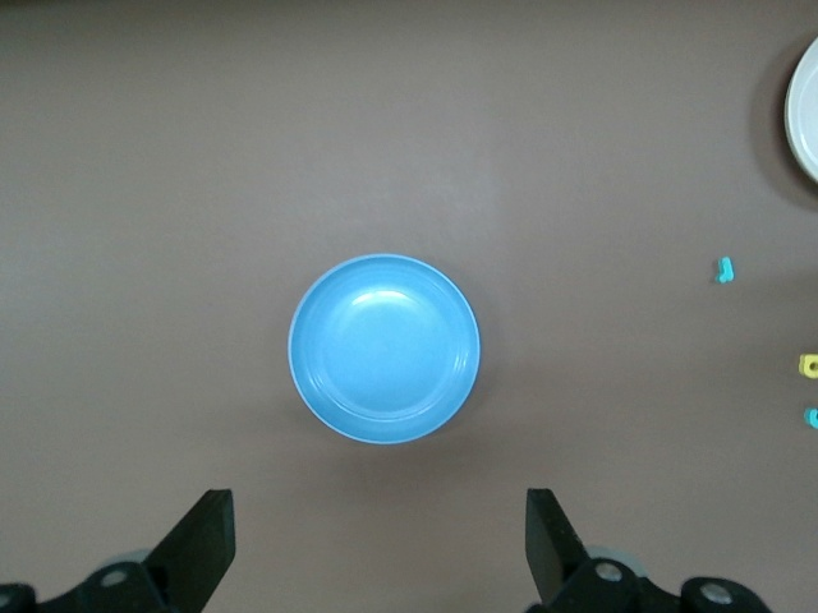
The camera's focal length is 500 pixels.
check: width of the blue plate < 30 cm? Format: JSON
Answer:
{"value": true}
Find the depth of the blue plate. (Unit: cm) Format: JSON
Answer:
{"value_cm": 53.0}
